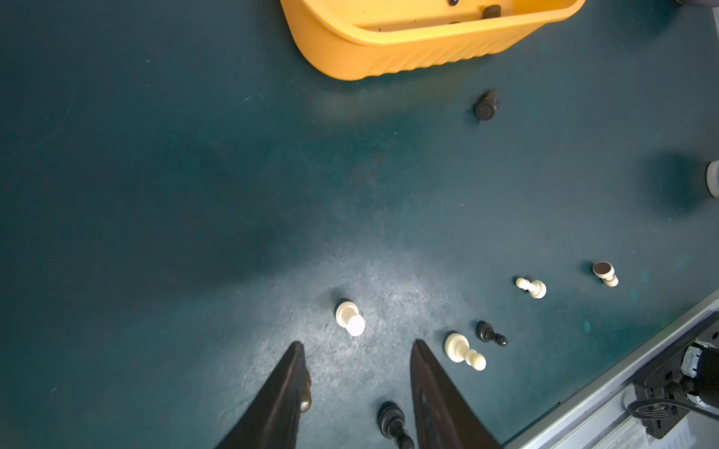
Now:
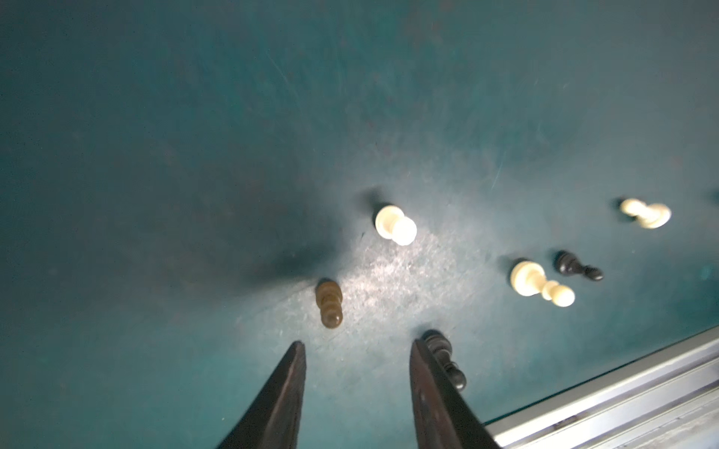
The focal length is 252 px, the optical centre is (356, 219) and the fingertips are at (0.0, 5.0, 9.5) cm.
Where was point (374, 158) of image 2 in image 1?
[333, 265]
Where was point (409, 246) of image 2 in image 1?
[362, 332]
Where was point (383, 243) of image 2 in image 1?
[343, 330]
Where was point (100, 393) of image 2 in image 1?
out of view
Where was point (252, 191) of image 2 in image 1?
[238, 300]
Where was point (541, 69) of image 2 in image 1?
[445, 196]
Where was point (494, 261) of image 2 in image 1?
[430, 335]
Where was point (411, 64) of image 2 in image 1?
[356, 198]
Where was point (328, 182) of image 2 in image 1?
[298, 287]
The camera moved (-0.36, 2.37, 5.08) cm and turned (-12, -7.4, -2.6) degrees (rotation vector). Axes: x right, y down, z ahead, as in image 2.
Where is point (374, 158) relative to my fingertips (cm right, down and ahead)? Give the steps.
In image 1: (333, 265)
Lens distortion: small, but non-square pixels can throw off triangulation
Depth by eye ≈ 13.8 cm
Right of the camera ≈ 1.0 cm
Down from the camera ≈ -3.1 cm
From the fingertips = (right, down, depth) − fingertips = (1.0, -3.1, 13.8) − (0.0, 5.0, 9.5) = (1.0, -8.1, 4.3) cm
Between the fingers? no
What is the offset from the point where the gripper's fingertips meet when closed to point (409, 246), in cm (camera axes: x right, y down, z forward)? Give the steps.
In image 1: (362, 332)
Lens distortion: small, but non-square pixels can throw off triangulation
Depth by eye ≈ 15.0 cm
Right of the camera = (x − centre x) × depth ÷ focal length = (409 − 356) × 15.0 ÷ 252 = 3.2 cm
Down from the camera = (y − centre y) × depth ÷ focal length = (246 − 219) × 15.0 ÷ 252 = 1.6 cm
From the fingertips = (right, down, depth) − fingertips = (3.2, 1.6, 15.0) − (0.0, 5.0, 9.5) = (3.2, -3.4, 5.5) cm
Between the fingers? no
